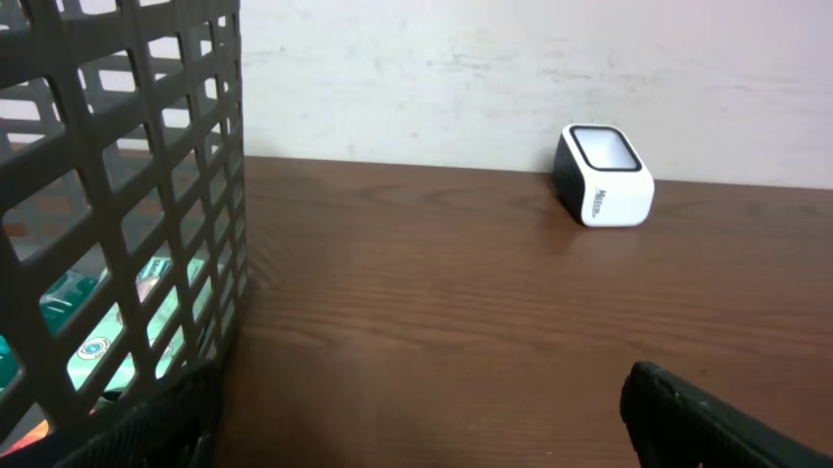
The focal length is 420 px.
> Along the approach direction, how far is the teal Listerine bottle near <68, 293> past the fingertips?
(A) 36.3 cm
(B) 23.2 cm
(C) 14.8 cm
(C) 14.8 cm
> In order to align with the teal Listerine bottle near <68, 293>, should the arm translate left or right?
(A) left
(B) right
(A) left
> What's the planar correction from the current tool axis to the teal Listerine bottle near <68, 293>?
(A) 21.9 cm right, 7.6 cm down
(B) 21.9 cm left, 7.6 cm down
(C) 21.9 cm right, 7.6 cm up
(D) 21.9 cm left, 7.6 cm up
(B) 21.9 cm left, 7.6 cm down
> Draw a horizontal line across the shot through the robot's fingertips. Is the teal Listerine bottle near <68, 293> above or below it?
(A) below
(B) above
(B) above
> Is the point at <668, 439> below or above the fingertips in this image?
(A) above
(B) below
(B) below
